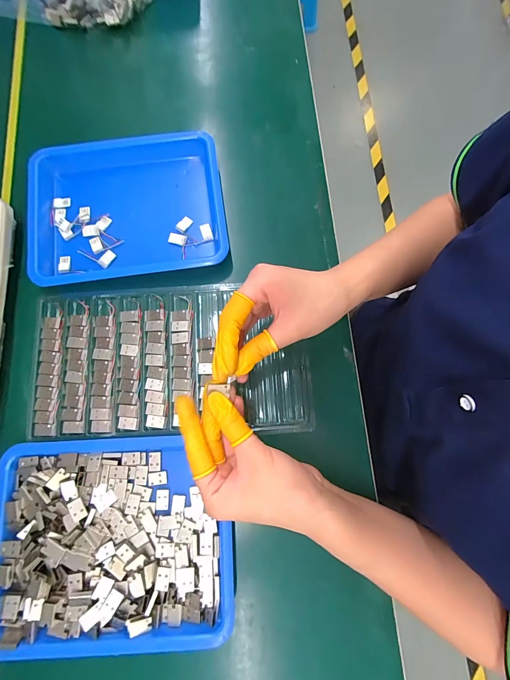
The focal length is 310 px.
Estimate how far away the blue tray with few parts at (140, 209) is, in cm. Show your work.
Edge pixels: (26, 222), (223, 196)
True span ~ 22.9 cm
Span in the image = sqrt((223 - 26)**2 + (222 - 196)**2) = 199 px
Distance = focal length * true span / span in the image = 310 * 22.9 / 199 = 35.7 cm
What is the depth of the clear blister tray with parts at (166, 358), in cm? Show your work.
Edge pixels: (34, 367), (308, 362)
True span ~ 29.6 cm
Span in the image = sqrt((308 - 34)**2 + (367 - 362)**2) = 274 px
Distance = focal length * true span / span in the image = 310 * 29.6 / 274 = 33.5 cm
